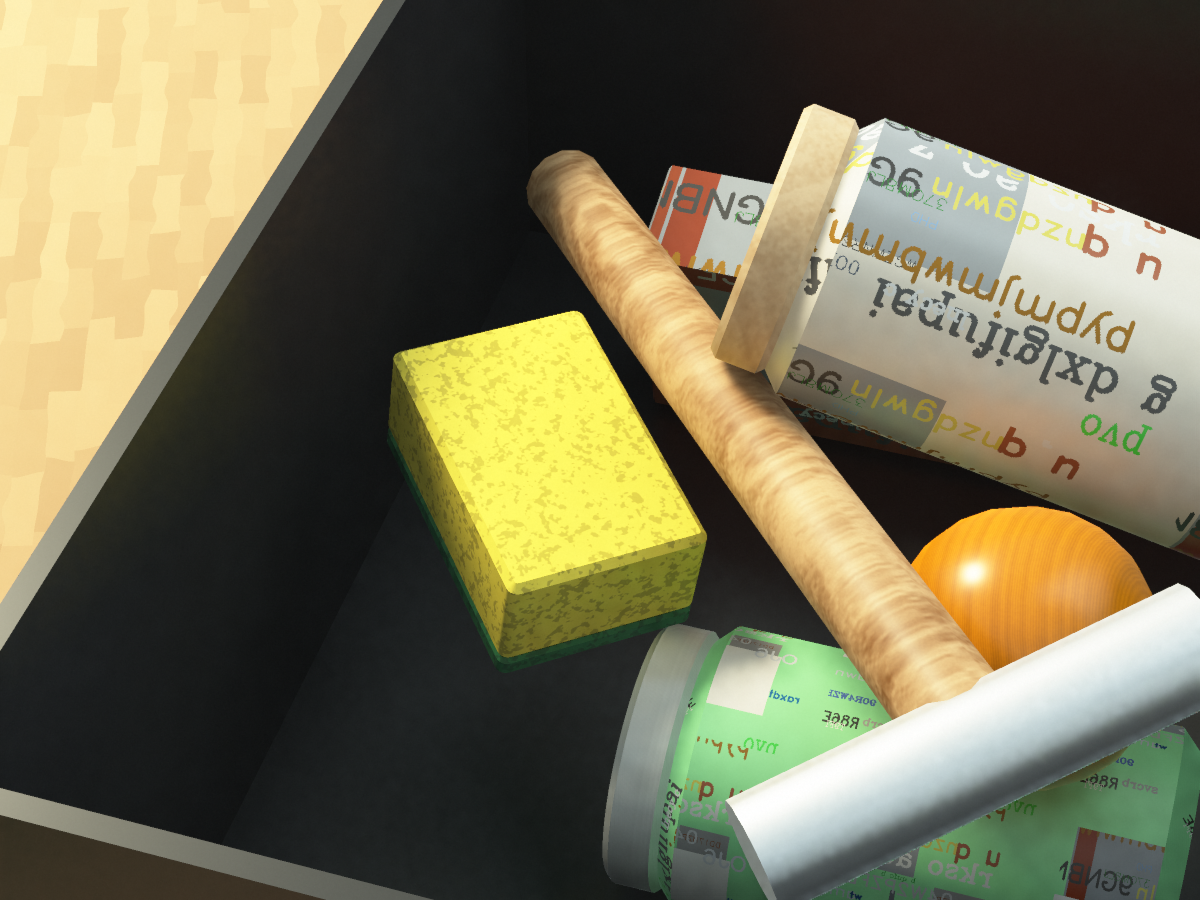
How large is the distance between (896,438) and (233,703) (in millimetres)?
197

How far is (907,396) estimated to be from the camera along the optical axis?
1.996 feet

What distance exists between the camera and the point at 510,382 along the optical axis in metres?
0.663

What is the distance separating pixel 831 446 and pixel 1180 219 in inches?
5.28

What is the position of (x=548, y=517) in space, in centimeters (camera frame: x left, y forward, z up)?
(1.3, 63.4, -1.7)

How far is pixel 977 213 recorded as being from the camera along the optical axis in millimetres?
602

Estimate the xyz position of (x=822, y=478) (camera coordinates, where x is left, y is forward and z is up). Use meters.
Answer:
(-0.054, 0.600, -0.007)

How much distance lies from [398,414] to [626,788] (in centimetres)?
12.1

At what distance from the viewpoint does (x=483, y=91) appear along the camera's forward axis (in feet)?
2.597

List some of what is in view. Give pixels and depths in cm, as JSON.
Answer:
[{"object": "jar", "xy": [980, 321], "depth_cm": 59.6}]

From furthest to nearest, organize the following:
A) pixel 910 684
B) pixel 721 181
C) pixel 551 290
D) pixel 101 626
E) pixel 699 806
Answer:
pixel 551 290 > pixel 721 181 > pixel 699 806 > pixel 101 626 > pixel 910 684

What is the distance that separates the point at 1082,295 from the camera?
1.957ft

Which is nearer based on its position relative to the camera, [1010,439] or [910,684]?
[910,684]

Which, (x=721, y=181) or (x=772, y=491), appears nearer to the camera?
(x=772, y=491)

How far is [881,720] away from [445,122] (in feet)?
0.803

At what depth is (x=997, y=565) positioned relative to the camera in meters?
0.574

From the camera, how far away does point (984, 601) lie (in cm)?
57.1

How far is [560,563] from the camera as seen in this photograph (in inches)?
24.61
